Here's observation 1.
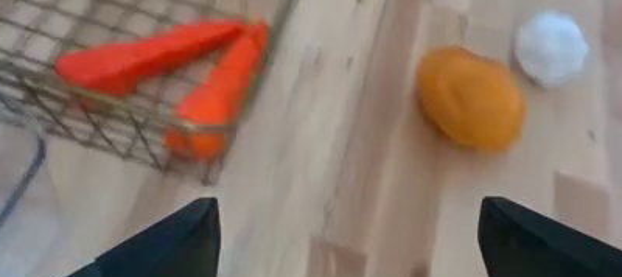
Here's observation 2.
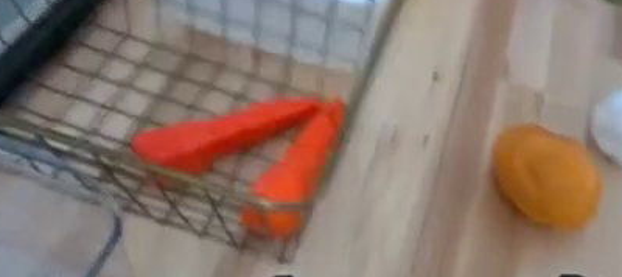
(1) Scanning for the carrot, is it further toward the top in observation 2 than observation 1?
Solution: no
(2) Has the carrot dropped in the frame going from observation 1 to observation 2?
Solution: yes
